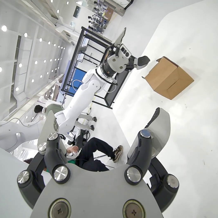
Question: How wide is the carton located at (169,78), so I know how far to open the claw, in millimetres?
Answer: Around 116 millimetres, I'd say.

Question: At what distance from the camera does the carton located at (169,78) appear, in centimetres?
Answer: It's roughly 26.8 centimetres from the lens.

